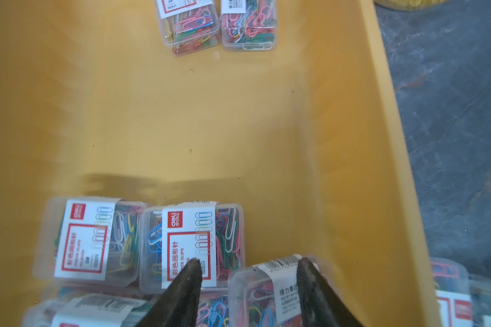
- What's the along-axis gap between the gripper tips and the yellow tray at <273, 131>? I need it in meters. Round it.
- 0.09 m ahead.
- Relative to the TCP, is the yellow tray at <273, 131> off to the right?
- Yes
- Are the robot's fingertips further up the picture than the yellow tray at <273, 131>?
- No.
